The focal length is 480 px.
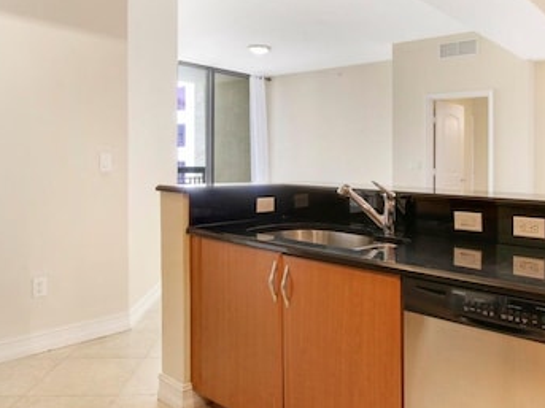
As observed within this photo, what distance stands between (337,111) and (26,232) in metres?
5.08

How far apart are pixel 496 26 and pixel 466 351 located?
11.4 feet

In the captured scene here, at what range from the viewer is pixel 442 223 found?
1.91 meters

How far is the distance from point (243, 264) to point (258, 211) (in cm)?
50

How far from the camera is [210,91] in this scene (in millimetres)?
7261

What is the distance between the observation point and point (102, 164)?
10.7 ft

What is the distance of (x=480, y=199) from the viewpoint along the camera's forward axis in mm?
1761

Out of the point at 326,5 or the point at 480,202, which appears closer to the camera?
the point at 480,202

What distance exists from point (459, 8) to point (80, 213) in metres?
3.10

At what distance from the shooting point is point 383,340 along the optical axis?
1.49m

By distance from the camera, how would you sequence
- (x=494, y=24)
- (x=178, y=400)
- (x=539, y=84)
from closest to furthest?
1. (x=178, y=400)
2. (x=494, y=24)
3. (x=539, y=84)

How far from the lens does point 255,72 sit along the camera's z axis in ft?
25.1

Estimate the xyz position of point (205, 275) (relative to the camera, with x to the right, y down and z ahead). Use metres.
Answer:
(-0.29, 0.31, 2.19)

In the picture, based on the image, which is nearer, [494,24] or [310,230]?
[310,230]

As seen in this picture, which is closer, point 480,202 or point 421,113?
point 480,202

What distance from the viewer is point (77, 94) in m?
3.10

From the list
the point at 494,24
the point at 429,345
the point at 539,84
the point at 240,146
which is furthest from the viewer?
the point at 240,146

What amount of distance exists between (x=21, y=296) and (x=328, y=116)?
523 centimetres

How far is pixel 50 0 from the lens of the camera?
9.66 feet

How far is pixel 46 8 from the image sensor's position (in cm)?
294

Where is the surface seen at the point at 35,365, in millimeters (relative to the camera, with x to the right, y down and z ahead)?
(-1313, 903, 2904)

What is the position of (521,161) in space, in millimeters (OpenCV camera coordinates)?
(2801, -482, 5037)

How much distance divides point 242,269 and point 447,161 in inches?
182
